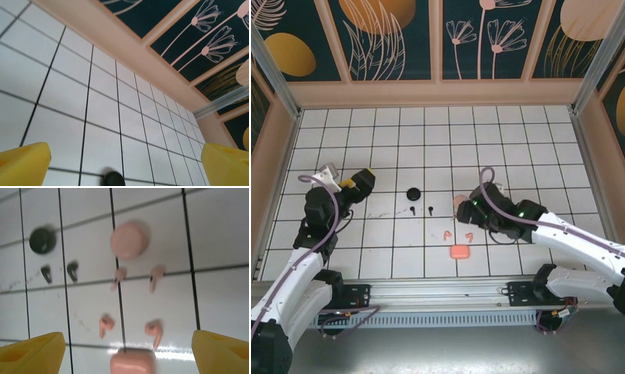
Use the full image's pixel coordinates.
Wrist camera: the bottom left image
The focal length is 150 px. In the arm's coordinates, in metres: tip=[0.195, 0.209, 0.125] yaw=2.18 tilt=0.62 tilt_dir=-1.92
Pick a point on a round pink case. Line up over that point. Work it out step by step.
Round pink case: pixel (128, 240)
Where the gripper would land: (161, 311)
Offset right in the picture ≈ -0.036 m
Offset up in the picture ≈ 0.092 m
Picture right, in the arm's axes = (cos(yaw), sin(yaw)) = (cos(2.18), sin(2.18)) = (-0.572, 0.820)
Picture up, in the arm's axes = (-sin(yaw), cos(yaw)) = (-0.820, -0.572)
Move = offset right × picture right + offset up × picture up = -0.036 × (-0.572, 0.820) + 0.092 × (-0.820, -0.572) = (-0.055, -0.082) m
New position = tip + move = (0.195, 0.209) + (-0.055, -0.082) = (0.140, 0.127) m
Distance to move = √((-0.055)² + (-0.082)²) = 0.099 m
Lined up to begin with (within 0.02 m)? 0.099 ≥ 0.02, so no
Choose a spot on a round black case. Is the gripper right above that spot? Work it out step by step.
Round black case: pixel (42, 239)
Where the gripper would land: (161, 311)
Offset right in the picture ≈ -0.192 m
Offset up in the picture ≈ 0.116 m
Picture right, in the arm's axes = (cos(yaw), sin(yaw)) = (cos(2.18), sin(2.18)) = (-0.572, 0.820)
Picture up, in the arm's axes = (-sin(yaw), cos(yaw)) = (-0.820, -0.572)
Move = offset right × picture right + offset up × picture up = -0.192 × (-0.572, 0.820) + 0.116 × (-0.820, -0.572) = (0.015, -0.224) m
New position = tip + move = (0.195, 0.209) + (0.015, -0.224) = (0.210, -0.015) m
Distance to move = √(0.015² + (-0.224)²) = 0.225 m
Lined up (within 0.02 m)? 0.225 ≥ 0.02, so no
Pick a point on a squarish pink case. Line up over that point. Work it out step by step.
Squarish pink case: pixel (132, 363)
Where the gripper would land: (161, 311)
Offset right in the picture ≈ -0.038 m
Offset up in the picture ≈ -0.070 m
Picture right, in the arm's axes = (cos(yaw), sin(yaw)) = (cos(2.18), sin(2.18)) = (-0.572, 0.820)
Picture up, in the arm's axes = (-sin(yaw), cos(yaw)) = (-0.820, -0.572)
Move = offset right × picture right + offset up × picture up = -0.038 × (-0.572, 0.820) + (-0.070) × (-0.820, -0.572) = (0.079, 0.009) m
New position = tip + move = (0.195, 0.209) + (0.079, 0.009) = (0.274, 0.218) m
Distance to move = √(0.079² + 0.009²) = 0.080 m
Lined up to begin with (within 0.02 m)? 0.080 ≥ 0.02, so no
